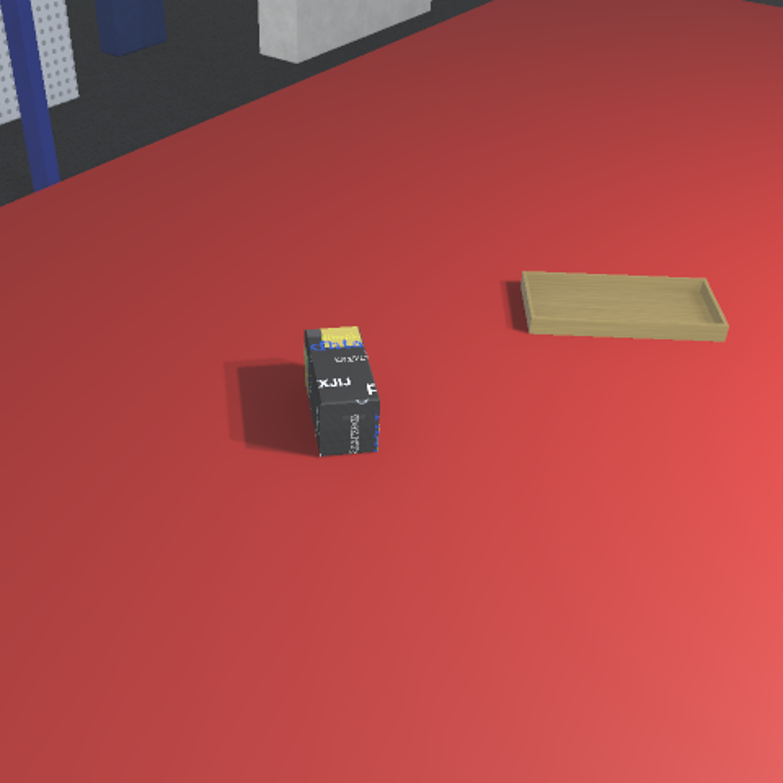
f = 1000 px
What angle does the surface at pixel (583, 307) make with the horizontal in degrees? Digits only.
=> 0
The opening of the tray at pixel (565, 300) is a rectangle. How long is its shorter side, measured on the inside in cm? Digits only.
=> 5
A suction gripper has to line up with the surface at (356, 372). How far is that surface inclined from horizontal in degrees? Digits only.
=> 0
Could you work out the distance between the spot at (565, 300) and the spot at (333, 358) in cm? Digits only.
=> 17
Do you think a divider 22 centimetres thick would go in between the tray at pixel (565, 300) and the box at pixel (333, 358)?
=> no
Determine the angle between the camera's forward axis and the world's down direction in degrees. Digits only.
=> 54
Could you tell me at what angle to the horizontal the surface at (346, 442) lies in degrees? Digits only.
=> 90
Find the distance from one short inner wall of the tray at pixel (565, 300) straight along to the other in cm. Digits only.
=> 10
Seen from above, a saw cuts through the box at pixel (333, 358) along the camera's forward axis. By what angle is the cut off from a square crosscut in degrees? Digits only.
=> 80
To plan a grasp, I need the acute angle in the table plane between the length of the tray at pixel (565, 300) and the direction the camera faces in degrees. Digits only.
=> 89
